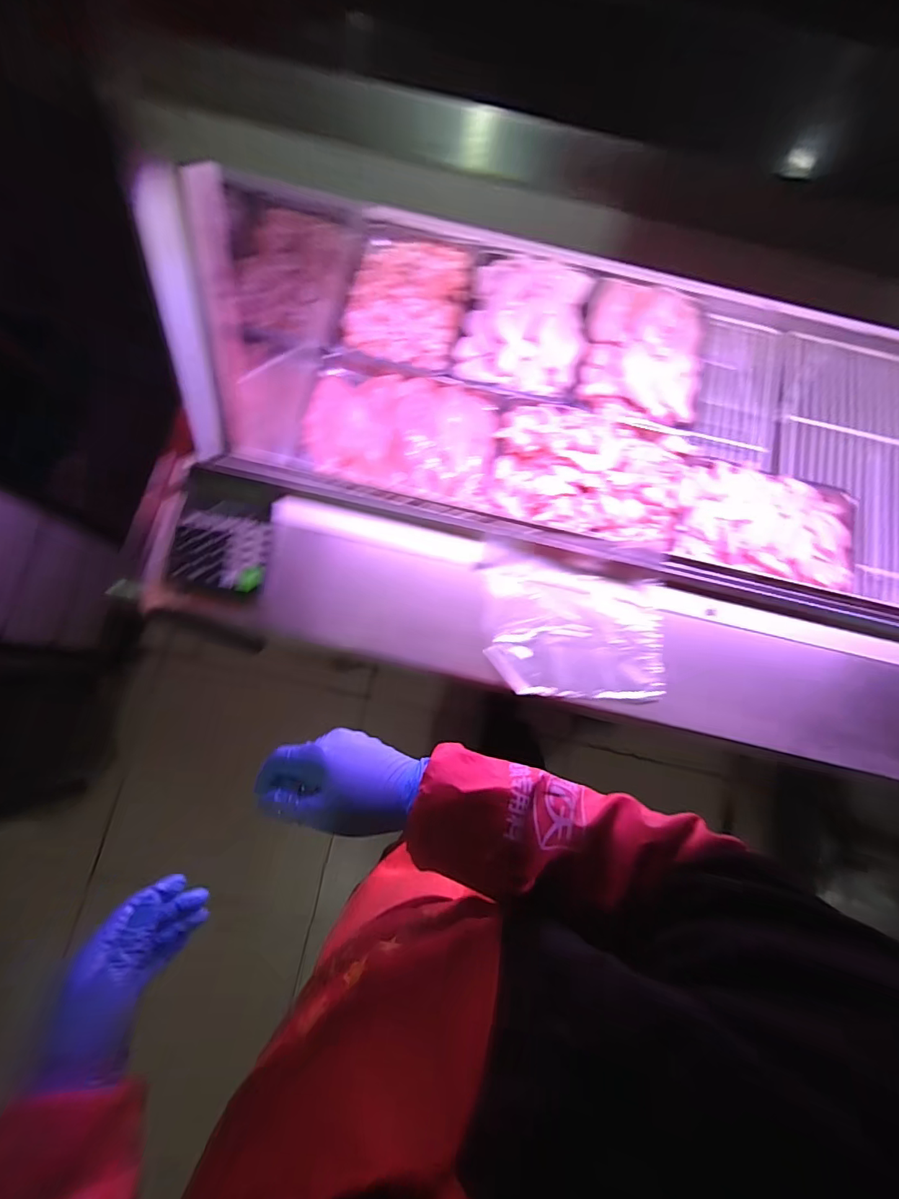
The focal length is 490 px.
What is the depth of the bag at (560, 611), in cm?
64.2
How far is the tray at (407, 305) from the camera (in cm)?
102.9
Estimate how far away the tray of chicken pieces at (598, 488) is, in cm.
91.6
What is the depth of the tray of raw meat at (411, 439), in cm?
93.5
